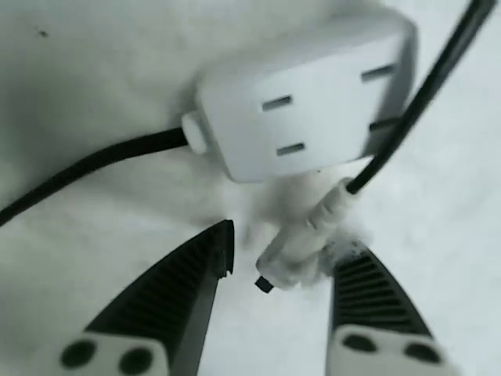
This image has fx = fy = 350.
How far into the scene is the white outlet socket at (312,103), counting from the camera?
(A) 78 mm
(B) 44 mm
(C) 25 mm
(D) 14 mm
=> (A) 78 mm
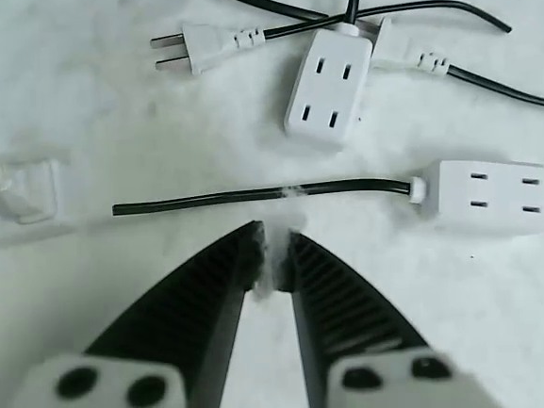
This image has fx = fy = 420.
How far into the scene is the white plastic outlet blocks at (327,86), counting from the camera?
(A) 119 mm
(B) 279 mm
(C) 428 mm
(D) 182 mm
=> (D) 182 mm
